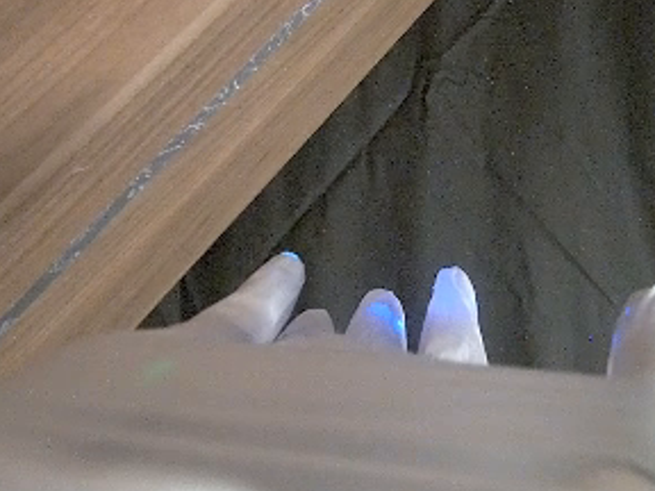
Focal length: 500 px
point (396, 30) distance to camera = 60.6 centimetres
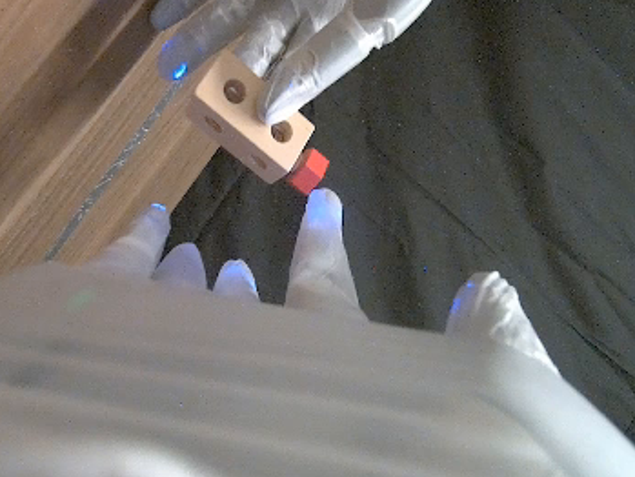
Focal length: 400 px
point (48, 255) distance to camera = 32.8 centimetres
